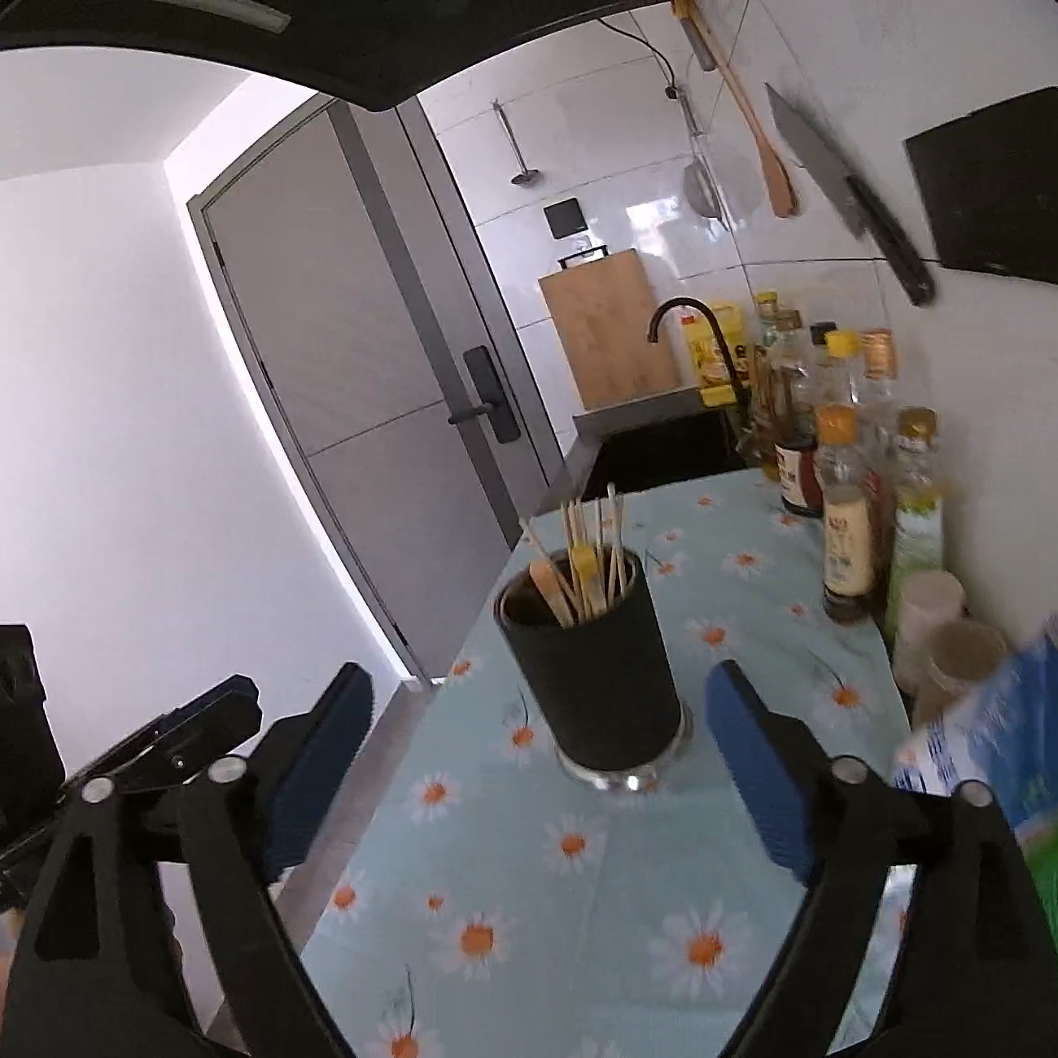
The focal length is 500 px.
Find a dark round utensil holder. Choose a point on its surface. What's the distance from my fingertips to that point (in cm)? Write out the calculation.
Where the fingertips would meet: at (539, 678), depth ≈ 12.9 cm
Dark round utensil holder: at (602, 684), depth ≈ 31.7 cm
Forward = object depth - fingertip depth = 31.7 - 12.9 = 18.8 cm
Right of the fingertips ≈ 4.3 cm
Down from the fingertips ≈ 5.8 cm
Distance = √(forward² + right² + down²) = √(18.8² + 4.3² + 5.8²) = 20.1 cm
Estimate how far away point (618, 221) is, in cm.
99.9
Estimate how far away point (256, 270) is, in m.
1.26
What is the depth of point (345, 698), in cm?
9.6
